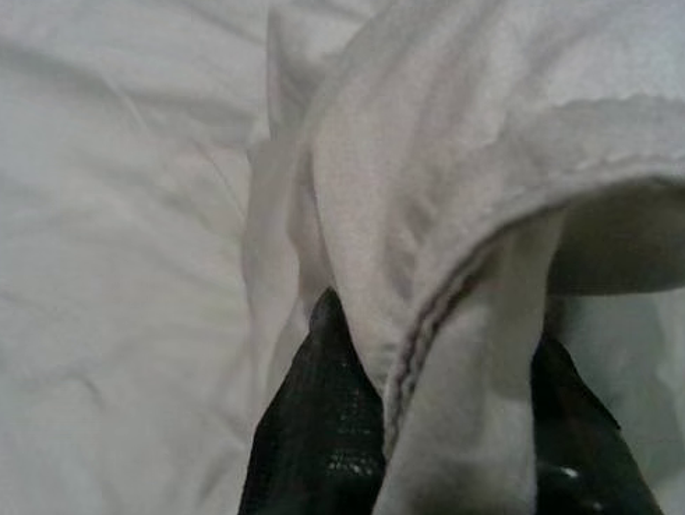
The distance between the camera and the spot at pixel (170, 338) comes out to 23.8 cm.
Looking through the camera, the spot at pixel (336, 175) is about 8.2 cm away.
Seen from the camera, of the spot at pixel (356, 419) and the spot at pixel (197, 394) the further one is the spot at pixel (197, 394).
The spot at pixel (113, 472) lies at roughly 20.8 cm from the camera.
